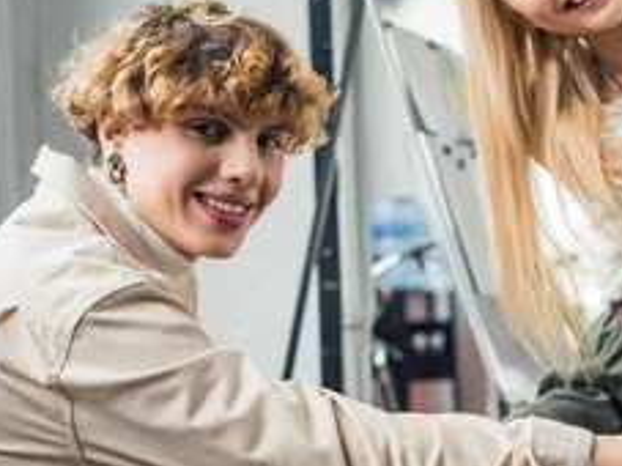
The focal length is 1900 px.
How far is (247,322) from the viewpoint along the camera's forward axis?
3467 mm

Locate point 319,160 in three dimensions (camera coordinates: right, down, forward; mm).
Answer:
(15, -130, 3406)

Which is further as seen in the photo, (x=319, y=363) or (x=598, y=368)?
(x=319, y=363)

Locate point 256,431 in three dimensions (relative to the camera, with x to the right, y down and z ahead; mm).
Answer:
(-40, 147, 1399)

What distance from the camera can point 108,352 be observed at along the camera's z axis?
4.65 feet

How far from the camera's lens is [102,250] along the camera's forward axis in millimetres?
1499

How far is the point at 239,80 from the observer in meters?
1.59

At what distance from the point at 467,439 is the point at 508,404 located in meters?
1.64

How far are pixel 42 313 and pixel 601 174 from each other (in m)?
0.79

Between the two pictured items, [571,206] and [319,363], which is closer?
[571,206]

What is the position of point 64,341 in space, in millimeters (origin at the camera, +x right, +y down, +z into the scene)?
(-183, 81, 1420)

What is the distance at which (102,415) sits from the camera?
1431 mm

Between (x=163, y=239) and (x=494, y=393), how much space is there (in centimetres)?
162

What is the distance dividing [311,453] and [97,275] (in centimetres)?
22

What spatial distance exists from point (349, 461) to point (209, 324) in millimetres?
2108

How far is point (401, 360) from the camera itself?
6046mm

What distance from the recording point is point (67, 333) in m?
1.42

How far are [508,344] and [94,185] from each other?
61.3 inches

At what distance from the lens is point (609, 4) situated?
2.10m

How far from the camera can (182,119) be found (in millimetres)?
1610
